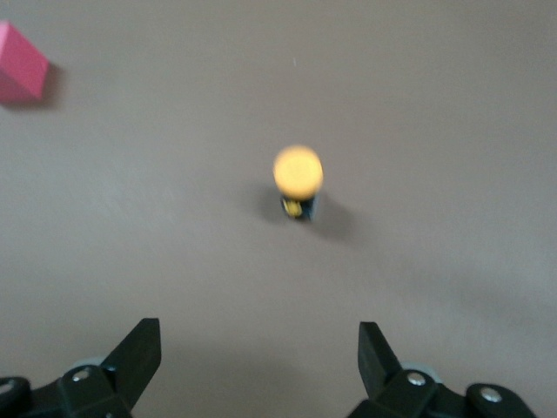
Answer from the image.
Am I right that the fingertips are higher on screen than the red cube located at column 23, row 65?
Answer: no
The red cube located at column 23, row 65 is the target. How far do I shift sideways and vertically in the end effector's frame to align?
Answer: left 28.8 cm, up 21.2 cm
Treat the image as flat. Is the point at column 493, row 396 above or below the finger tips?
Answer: below
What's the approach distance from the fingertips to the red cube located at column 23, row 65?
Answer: 24.3 cm
